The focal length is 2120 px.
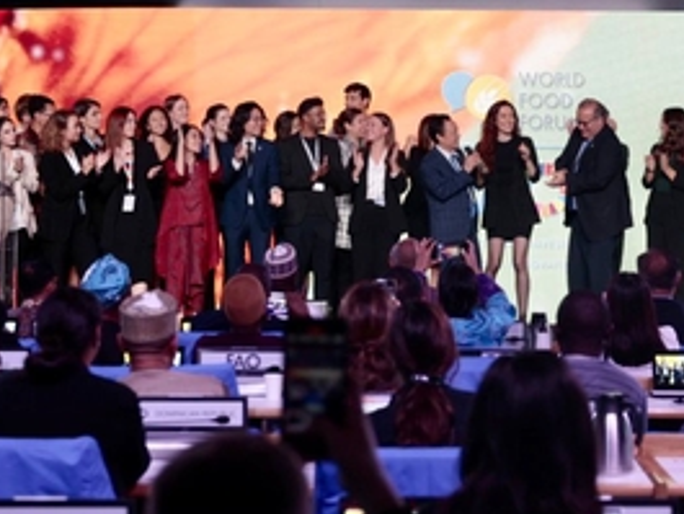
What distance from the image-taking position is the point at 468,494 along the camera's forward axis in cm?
363

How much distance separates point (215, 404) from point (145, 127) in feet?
36.7

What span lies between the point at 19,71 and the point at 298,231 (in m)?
3.72

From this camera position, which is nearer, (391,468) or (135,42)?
(391,468)

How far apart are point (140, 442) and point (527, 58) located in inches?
537

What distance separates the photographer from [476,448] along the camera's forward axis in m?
3.67

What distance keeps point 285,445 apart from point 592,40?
56.0 ft

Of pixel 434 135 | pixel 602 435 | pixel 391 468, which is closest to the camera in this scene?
pixel 391 468

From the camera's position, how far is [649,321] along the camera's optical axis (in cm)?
817

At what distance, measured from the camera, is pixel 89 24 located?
19354 millimetres

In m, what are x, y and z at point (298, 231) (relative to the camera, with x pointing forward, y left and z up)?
(17.20, 0.35, 0.21)

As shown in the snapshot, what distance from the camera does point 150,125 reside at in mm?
17051

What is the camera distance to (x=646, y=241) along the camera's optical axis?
17.9 metres

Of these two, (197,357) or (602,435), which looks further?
(197,357)

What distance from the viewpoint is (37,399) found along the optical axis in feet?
19.7

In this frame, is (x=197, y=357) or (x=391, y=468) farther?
(x=197, y=357)

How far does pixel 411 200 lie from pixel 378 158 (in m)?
0.45

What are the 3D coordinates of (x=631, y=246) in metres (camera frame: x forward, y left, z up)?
(19.34, -2.65, 0.09)

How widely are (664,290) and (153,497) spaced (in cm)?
814

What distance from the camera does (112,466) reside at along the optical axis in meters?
5.91

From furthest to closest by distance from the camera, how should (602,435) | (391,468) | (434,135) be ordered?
(434,135), (602,435), (391,468)

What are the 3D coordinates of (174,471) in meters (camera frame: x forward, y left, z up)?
(2.33, 0.18, -0.23)

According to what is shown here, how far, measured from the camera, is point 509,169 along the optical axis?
55.3 ft
